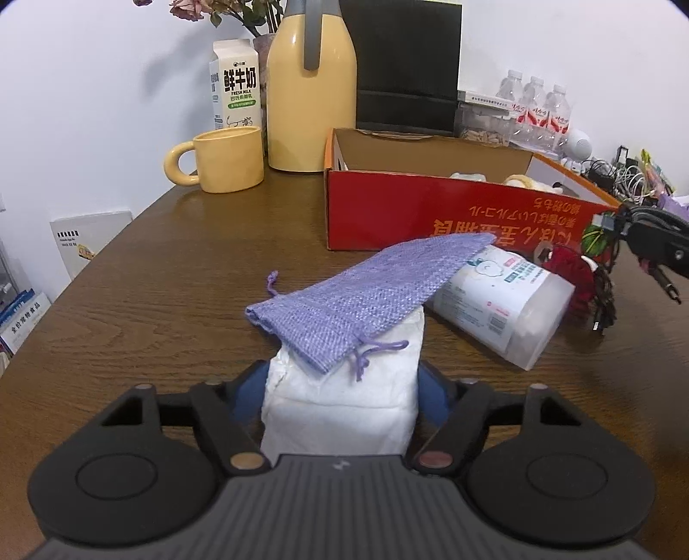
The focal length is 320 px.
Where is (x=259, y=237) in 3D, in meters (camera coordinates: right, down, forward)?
(-0.078, -0.048, 0.295)

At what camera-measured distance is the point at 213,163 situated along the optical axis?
37.0 cm

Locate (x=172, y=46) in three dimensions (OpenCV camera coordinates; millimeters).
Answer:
(-396, -562, 510)

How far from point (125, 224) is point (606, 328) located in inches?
41.36

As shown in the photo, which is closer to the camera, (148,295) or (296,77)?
(148,295)

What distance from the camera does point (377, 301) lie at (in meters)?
0.16

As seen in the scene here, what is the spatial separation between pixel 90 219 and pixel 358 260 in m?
0.96

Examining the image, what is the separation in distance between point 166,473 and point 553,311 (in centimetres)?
19.4

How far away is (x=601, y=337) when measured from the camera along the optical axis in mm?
189

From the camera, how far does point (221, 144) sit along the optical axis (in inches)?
13.99

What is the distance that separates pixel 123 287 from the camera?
228mm

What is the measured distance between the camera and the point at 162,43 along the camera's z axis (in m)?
0.50

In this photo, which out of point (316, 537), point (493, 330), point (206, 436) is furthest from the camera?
point (493, 330)

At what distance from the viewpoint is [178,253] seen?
0.895ft

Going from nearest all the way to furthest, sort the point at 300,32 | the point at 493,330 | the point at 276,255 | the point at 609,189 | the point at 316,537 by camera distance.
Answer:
the point at 316,537, the point at 493,330, the point at 276,255, the point at 300,32, the point at 609,189

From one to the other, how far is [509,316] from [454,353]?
4.1 centimetres

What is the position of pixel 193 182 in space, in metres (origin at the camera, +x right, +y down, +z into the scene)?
(-0.211, -0.149, 0.405)

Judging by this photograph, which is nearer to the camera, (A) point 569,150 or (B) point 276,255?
(B) point 276,255

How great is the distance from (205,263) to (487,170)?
0.42 meters

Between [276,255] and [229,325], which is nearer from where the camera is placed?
[229,325]

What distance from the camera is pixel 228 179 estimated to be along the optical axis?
1.262 feet

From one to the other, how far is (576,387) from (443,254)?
0.12 m

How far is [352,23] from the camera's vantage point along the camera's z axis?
0.43m
